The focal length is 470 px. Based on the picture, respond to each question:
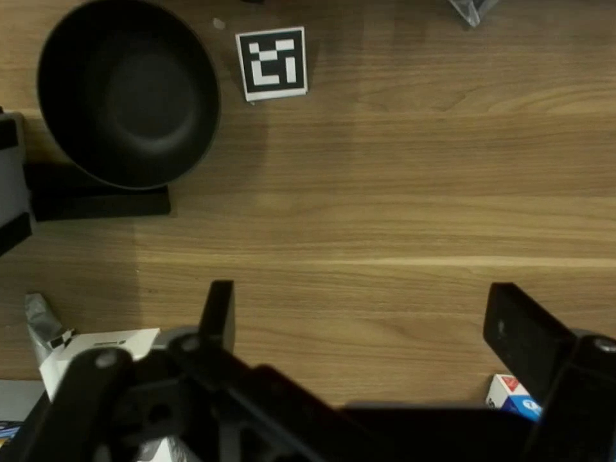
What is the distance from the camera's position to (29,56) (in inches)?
19.05

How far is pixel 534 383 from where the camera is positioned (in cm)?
13.7

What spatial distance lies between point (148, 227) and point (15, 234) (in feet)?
0.46

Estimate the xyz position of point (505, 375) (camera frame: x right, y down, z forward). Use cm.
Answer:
(25.4, 18.8, 63.1)

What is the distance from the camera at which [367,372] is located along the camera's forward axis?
0.62m

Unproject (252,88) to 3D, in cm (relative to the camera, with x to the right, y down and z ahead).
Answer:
(-5.9, -15.2, 50.0)

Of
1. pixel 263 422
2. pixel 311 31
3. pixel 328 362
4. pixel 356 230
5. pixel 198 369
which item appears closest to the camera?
pixel 263 422

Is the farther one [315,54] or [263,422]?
[315,54]

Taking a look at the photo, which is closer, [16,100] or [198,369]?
[198,369]

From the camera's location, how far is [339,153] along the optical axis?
0.53m

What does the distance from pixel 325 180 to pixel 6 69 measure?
36.7 cm

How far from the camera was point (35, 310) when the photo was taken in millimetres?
570

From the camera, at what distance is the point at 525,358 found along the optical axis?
141 mm

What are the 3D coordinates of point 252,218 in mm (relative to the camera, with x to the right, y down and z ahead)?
(-65, -14, 549)

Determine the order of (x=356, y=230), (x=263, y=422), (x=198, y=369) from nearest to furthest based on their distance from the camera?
(x=263, y=422)
(x=198, y=369)
(x=356, y=230)

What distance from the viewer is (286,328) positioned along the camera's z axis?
598 millimetres

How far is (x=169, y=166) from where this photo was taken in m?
0.50

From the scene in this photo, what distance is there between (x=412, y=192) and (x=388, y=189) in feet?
0.09

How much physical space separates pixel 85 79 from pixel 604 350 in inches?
20.05

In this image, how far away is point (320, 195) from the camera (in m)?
0.54

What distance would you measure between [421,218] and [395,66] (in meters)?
0.17

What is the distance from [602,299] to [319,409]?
2.048 ft

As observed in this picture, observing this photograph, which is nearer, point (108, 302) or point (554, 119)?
point (554, 119)
